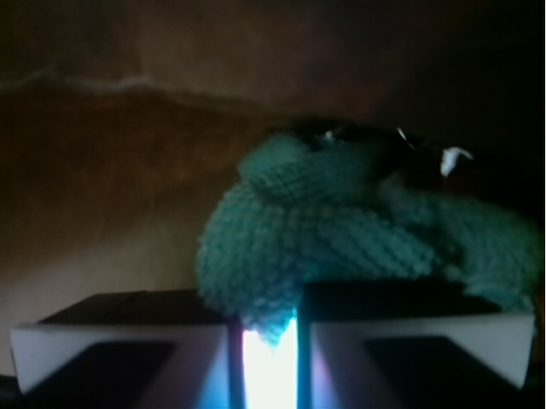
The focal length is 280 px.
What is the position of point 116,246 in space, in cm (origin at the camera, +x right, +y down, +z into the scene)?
(-4.4, 1.2, 8.5)

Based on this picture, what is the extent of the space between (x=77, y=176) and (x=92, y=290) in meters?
0.034

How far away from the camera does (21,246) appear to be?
0.072 m

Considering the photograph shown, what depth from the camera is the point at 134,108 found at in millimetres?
78

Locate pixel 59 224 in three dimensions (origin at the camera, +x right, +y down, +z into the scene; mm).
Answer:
(-57, 5, 77)

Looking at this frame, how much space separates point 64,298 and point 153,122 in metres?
0.058

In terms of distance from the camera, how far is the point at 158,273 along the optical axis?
91 mm

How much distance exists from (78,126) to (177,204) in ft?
0.116

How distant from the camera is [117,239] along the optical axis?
0.085 metres

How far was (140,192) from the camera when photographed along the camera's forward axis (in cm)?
8.5

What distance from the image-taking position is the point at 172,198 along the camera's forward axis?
8.9cm

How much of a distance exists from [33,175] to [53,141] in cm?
1.1

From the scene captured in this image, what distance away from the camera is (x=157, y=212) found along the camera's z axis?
3.47 inches

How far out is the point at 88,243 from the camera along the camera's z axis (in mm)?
81

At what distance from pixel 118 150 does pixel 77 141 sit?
1.1 cm

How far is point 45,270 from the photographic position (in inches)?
3.01

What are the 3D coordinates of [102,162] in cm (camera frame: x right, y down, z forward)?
(-4.5, -1.3, 7.9)

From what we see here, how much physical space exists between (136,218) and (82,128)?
0.030 meters
